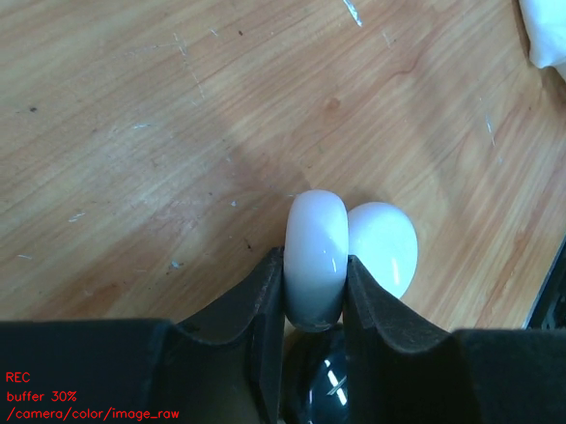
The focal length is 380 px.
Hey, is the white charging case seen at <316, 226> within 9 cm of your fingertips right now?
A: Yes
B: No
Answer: A
